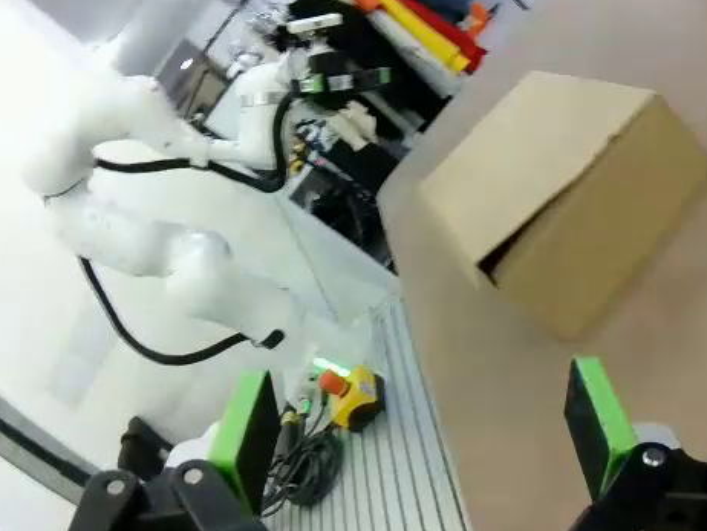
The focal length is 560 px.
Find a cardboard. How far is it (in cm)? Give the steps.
Position in the image: (570, 182)
Edge pixels: (485, 274), (657, 96)
Size in the image = sqrt((657 - 485)^2 + (274 - 96)^2) = 248 px
Real size: about 18.0 cm
Depth = focal length * real size / size in the image = 560 * 18.0 / 248 = 40.6 cm
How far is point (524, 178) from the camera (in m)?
0.434
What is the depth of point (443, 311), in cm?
61.6
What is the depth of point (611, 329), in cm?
38.6
